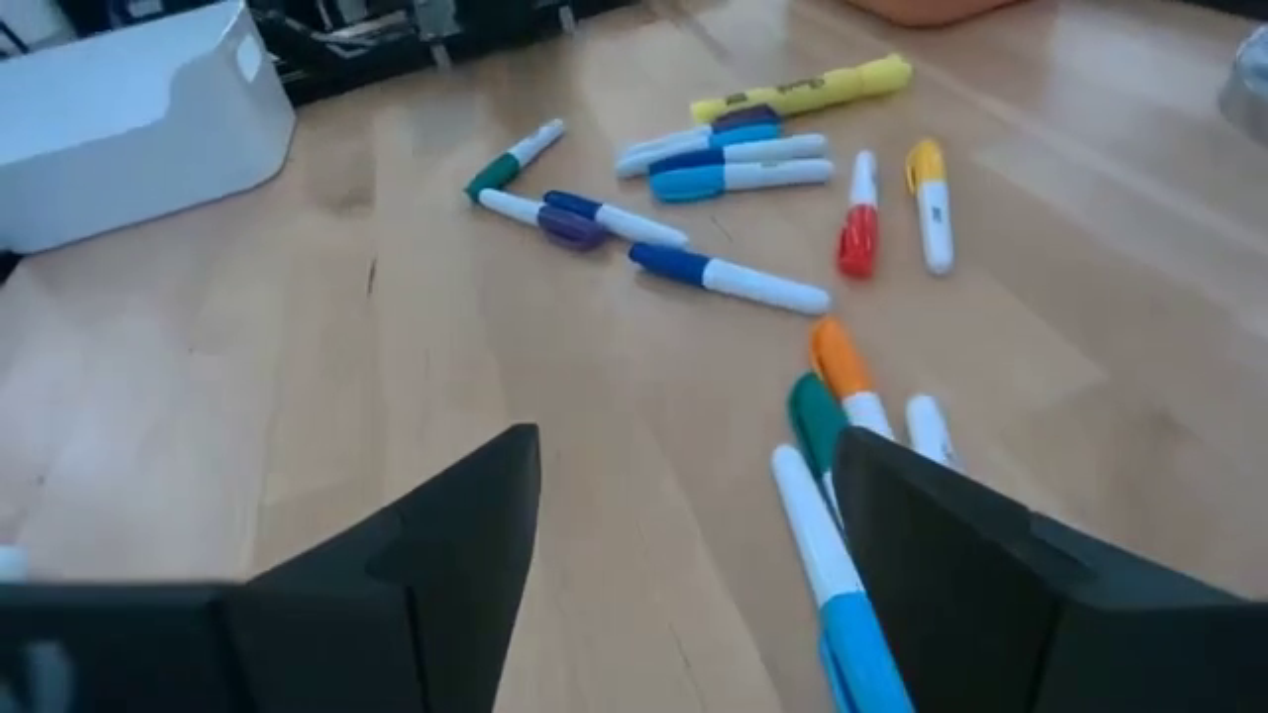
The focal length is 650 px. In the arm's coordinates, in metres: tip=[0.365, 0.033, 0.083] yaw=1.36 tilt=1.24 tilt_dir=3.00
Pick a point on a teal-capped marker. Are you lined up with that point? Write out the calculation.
Teal-capped marker: pixel (508, 165)
Where the gripper would land if it went straight down: (739, 674)
Error right in the image ≈ -0.090 m
Error up in the image ≈ 0.269 m
Image right, in the arm's axes = (cos(yaw), sin(yaw)) = (cos(1.36), sin(1.36)) = (0.209, 0.978)
Image up, in the arm's axes = (-sin(yaw), cos(yaw)) = (-0.978, 0.209)
Move = error right · image right + error up · image up = -0.090 · (0.209, 0.978) + 0.269 · (-0.978, 0.209) = (-0.282, -0.032) m
Goal = tip + move = (0.365, 0.033) + (-0.282, -0.032) = (0.083, 0.001) m
Distance to move = √((-0.282)² + (-0.032)²) = 0.284 m
Lined up (within 0.02 m)? 0.284 ≥ 0.02, so no
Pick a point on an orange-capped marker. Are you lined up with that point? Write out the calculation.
Orange-capped marker: pixel (839, 365)
Where the gripper would land if it went straight down: (739, 674)
Error right in the image ≈ 0.046 m
Error up in the image ≈ 0.089 m
Image right, in the arm's axes = (cos(yaw), sin(yaw)) = (cos(1.36), sin(1.36)) = (0.209, 0.978)
Image up, in the arm's axes = (-sin(yaw), cos(yaw)) = (-0.978, 0.209)
Move = error right · image right + error up · image up = 0.046 · (0.209, 0.978) + 0.089 · (-0.978, 0.209) = (-0.077, 0.064) m
Goal = tip + move = (0.365, 0.033) + (-0.077, 0.064) = (0.288, 0.097) m
Distance to move = √((-0.077)² + 0.064²) = 0.100 m
Lined up (within 0.02 m)? 0.100 ≥ 0.02, so no
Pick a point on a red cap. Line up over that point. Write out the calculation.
Red cap: pixel (856, 250)
Where the gripper would land if it went straight down: (739, 674)
Error right in the image ≈ 0.068 m
Error up in the image ≈ 0.151 m
Image right, in the arm's axes = (cos(yaw), sin(yaw)) = (cos(1.36), sin(1.36)) = (0.209, 0.978)
Image up, in the arm's axes = (-sin(yaw), cos(yaw)) = (-0.978, 0.209)
Move = error right · image right + error up · image up = 0.068 · (0.209, 0.978) + 0.151 · (-0.978, 0.209) = (-0.133, 0.098) m
Goal = tip + move = (0.365, 0.033) + (-0.133, 0.098) = (0.232, 0.131) m
Distance to move = √((-0.133)² + 0.098²) = 0.165 m
Lined up already (within 0.02 m)? 0.165 ≥ 0.02, so no
